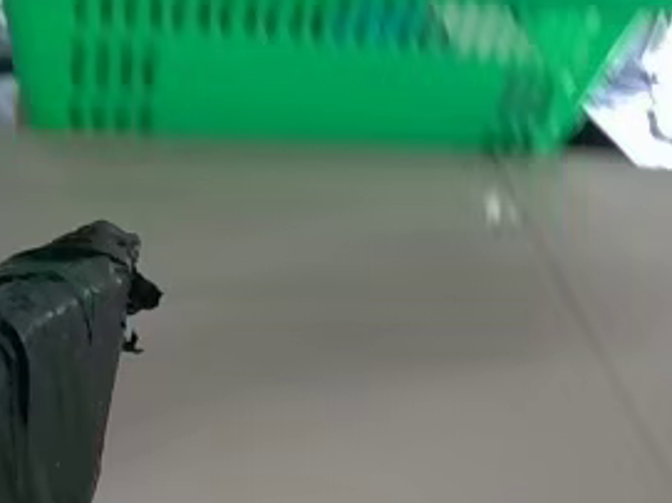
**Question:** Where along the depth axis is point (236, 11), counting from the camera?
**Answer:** 47.1 centimetres.

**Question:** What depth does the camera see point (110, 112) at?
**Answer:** 50.6 centimetres.

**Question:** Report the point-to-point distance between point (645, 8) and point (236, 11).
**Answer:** 21.8 centimetres.

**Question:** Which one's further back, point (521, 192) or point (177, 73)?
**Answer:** Point (521, 192).

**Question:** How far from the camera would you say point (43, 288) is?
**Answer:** 8.3 centimetres.

